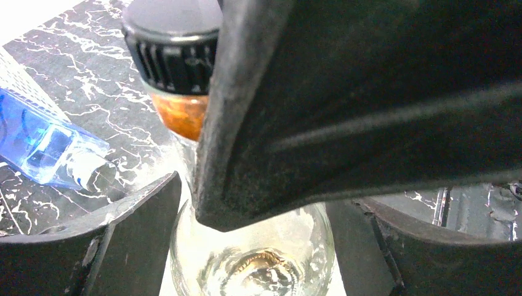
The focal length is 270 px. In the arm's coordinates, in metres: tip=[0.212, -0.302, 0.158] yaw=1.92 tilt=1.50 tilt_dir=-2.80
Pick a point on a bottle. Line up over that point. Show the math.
Bottle: pixel (51, 150)
Going straight down, the gripper lands at: (250, 253)
Offset right in the picture ≈ -0.198 m
Offset up in the picture ≈ 0.079 m
Picture right, in the arm's axes = (cos(yaw), sin(yaw)) = (cos(1.92), sin(1.92)) = (-0.342, 0.940)
Picture up, in the arm's axes = (-sin(yaw), cos(yaw)) = (-0.940, -0.342)
Move = offset right × picture right + offset up × picture up = -0.198 × (-0.342, 0.940) + 0.079 × (-0.940, -0.342) = (-0.007, -0.213) m
Goal = tip + move = (0.212, -0.302) + (-0.007, -0.213) = (0.205, -0.515) m
Distance to move = √((-0.007)² + (-0.213)²) = 0.213 m
Lined up already (within 0.02 m)? 0.213 ≥ 0.02, so no
